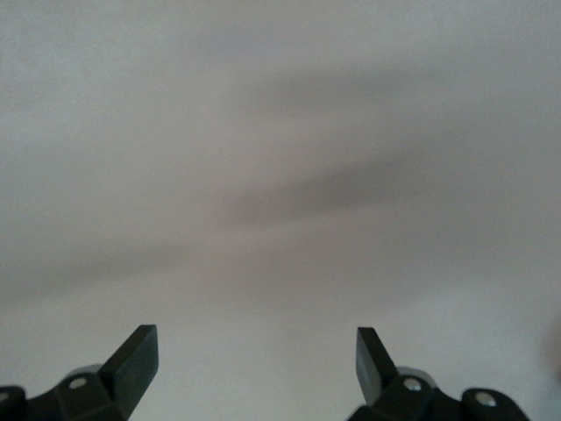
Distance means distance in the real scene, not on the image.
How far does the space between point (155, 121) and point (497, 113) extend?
1.030 ft

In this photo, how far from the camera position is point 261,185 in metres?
0.315

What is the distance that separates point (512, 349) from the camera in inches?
18.34

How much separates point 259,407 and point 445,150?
0.380 m

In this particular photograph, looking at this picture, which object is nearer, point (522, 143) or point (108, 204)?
point (108, 204)

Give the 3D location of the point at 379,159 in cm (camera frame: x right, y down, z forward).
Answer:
(9.2, -5.0, 32.2)

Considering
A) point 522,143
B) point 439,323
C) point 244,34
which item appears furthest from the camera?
point 439,323

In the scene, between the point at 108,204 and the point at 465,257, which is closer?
the point at 108,204

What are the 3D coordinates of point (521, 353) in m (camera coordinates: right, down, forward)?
(0.335, 0.200, 0.472)

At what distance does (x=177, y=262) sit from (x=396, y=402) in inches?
10.73

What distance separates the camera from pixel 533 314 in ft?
1.454

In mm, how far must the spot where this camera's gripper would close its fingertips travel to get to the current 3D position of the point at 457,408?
90

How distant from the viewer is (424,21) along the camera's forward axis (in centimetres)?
27.9

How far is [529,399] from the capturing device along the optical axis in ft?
1.706

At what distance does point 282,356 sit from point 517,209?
12.40 inches

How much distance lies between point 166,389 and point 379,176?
343 millimetres

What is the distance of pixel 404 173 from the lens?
0.332 m

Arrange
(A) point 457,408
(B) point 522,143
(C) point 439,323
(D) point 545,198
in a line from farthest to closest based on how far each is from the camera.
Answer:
1. (C) point 439,323
2. (D) point 545,198
3. (B) point 522,143
4. (A) point 457,408

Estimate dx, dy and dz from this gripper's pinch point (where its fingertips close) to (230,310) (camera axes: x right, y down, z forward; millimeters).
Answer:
(-46, 46, 201)

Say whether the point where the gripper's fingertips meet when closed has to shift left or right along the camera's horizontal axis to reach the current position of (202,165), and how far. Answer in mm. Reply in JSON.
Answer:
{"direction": "left", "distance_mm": 60}

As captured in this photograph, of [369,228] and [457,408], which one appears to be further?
[369,228]

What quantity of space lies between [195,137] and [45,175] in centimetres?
12.9

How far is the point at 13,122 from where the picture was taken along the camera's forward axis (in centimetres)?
26.3

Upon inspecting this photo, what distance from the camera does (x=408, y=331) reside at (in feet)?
1.376

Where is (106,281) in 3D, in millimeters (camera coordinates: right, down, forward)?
(-172, 68, 329)

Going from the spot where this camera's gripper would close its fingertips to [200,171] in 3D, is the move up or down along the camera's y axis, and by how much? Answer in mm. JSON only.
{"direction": "up", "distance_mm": 96}

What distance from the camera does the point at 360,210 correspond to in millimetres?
341
